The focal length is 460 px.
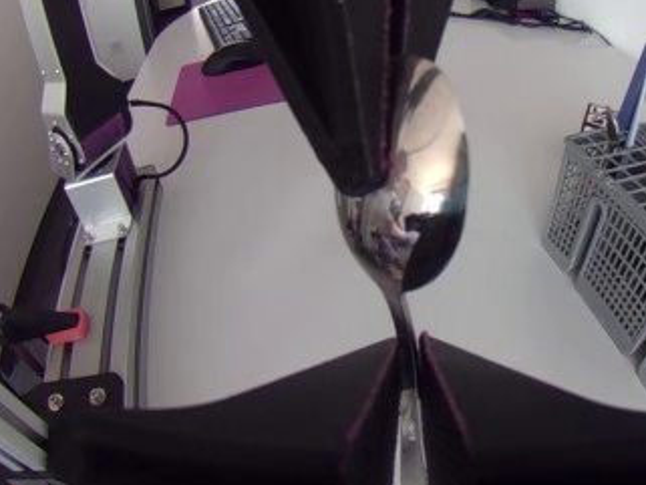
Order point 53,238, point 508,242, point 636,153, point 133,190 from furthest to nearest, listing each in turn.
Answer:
point 53,238 → point 133,190 → point 508,242 → point 636,153

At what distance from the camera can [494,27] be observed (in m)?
0.863

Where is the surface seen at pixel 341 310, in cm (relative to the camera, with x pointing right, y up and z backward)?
(1.4, -5.7, -37.9)

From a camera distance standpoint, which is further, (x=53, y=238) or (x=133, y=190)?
(x=53, y=238)

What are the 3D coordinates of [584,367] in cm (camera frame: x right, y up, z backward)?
(19.9, -10.1, -30.5)

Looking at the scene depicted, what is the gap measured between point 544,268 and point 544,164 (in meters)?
0.177

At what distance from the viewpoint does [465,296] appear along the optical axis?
14.68 inches

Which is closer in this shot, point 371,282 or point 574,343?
point 574,343

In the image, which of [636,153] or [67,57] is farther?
[67,57]

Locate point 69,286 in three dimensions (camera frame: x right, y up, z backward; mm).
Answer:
(-238, -42, -378)

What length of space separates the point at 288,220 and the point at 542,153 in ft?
1.040

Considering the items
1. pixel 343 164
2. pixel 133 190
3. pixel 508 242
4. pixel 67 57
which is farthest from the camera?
pixel 133 190

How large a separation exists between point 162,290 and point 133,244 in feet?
0.167

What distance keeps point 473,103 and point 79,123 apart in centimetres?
51.1

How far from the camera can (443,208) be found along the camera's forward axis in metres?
0.085

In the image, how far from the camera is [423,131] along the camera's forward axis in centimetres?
8.2

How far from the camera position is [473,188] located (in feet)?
1.553

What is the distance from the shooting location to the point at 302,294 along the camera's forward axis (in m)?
0.397

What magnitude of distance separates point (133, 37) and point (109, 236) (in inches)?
101.84

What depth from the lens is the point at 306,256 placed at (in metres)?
0.430

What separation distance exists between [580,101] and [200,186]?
1.851ft

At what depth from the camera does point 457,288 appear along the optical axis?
0.380 m

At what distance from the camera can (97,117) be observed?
0.374 meters
